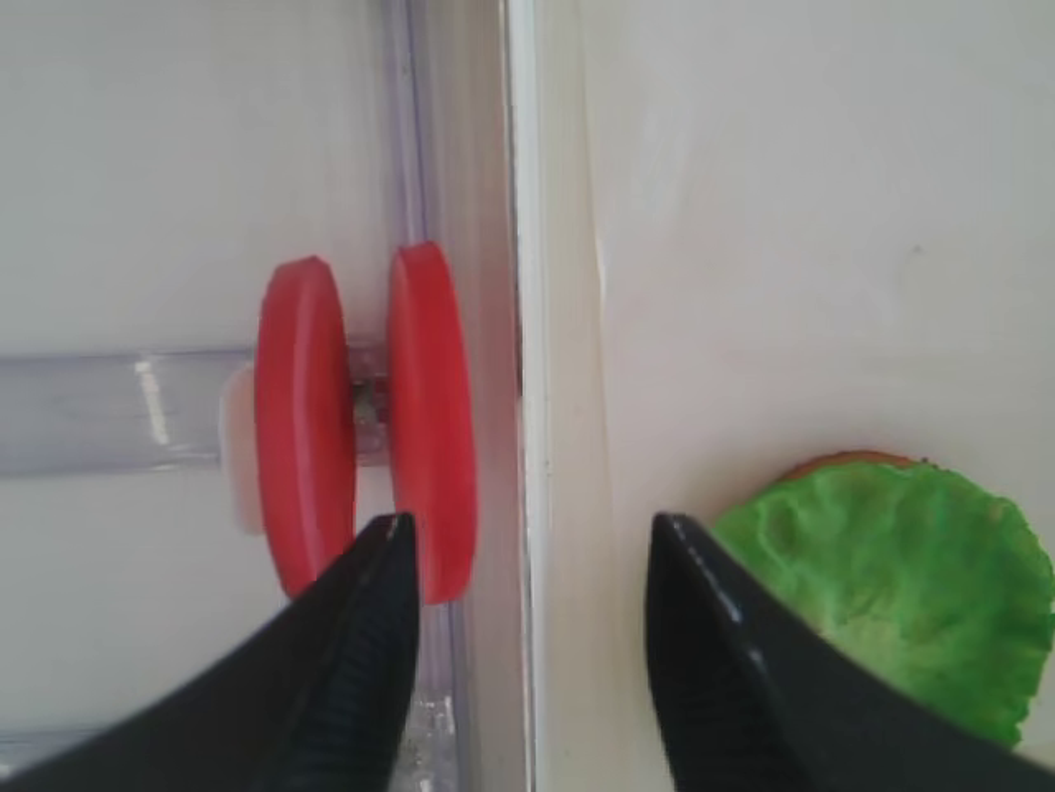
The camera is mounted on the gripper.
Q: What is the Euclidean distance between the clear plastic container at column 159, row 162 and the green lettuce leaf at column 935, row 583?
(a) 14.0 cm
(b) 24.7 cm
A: (b)
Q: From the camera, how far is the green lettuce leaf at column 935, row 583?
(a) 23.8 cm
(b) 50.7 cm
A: (a)
